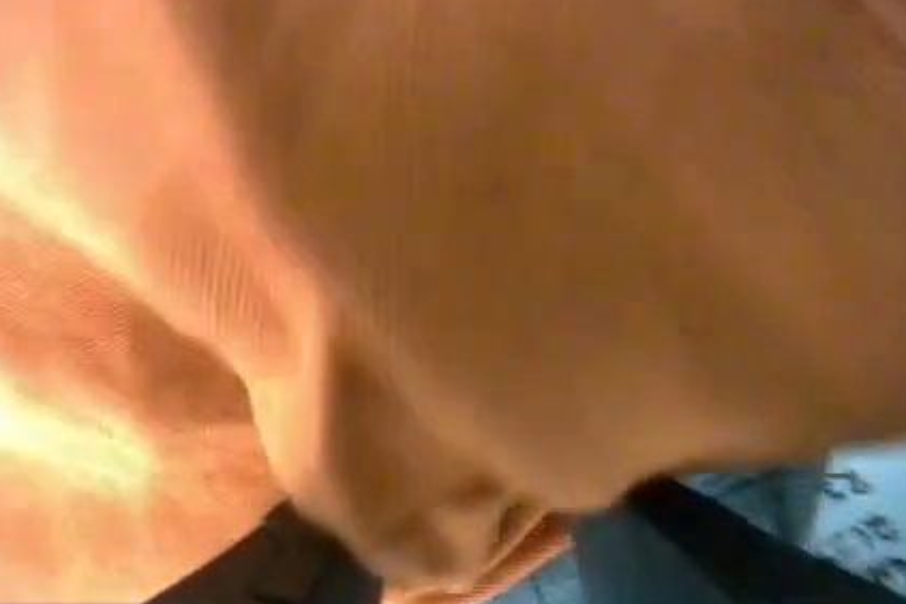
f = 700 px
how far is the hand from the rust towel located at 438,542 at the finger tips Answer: 0.024 m
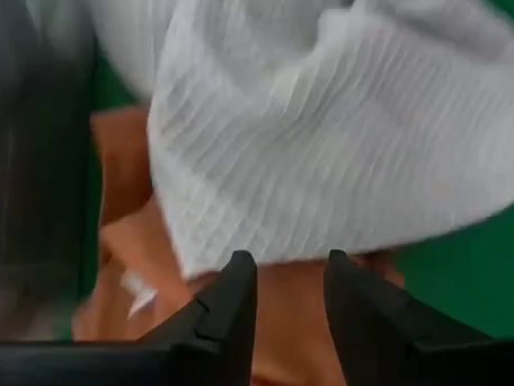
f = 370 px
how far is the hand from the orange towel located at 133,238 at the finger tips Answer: 0.092 m
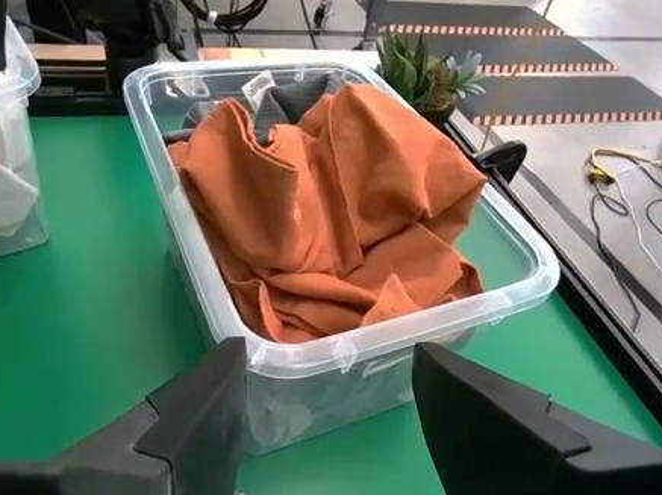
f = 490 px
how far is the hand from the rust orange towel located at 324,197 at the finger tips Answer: 0.204 m
